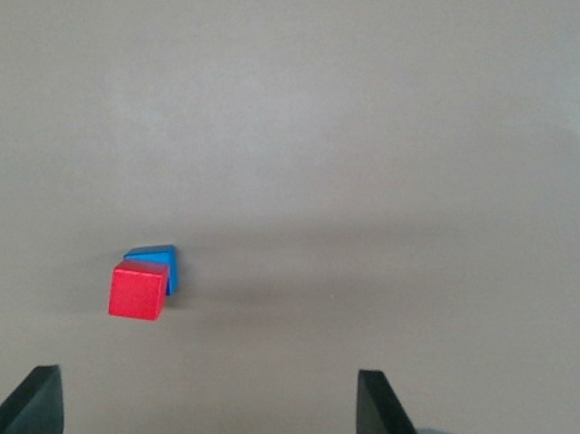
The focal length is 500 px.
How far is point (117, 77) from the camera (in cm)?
57.6
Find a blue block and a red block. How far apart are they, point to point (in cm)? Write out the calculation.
Blue block: at (161, 254), depth ~ 54.7 cm
Red block: at (138, 283), depth ~ 49.2 cm
Gap in the image plane ~ 2.6 cm
Depth gap = 54.7 - 49.2 = 5.5 cm
Straight-line distance = sqrt(gap in the image plane**2 + depth gap**2) = sqrt(2.6**2 + 5.5**2) = 6.1 cm
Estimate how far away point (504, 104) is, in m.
0.582
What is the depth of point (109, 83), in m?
0.576
